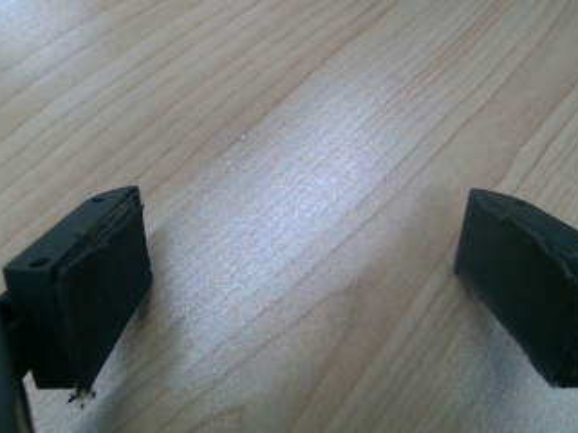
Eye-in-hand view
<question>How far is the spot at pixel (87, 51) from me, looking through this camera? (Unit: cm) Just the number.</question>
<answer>13</answer>
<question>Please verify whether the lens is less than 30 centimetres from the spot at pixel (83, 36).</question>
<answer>yes</answer>
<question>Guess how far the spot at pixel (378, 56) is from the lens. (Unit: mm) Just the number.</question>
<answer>135</answer>
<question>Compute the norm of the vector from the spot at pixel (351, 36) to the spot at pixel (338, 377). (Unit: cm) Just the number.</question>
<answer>11</answer>
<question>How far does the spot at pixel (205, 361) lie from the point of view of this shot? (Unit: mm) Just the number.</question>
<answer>92</answer>
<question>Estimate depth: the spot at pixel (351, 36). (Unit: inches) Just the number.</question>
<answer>5</answer>
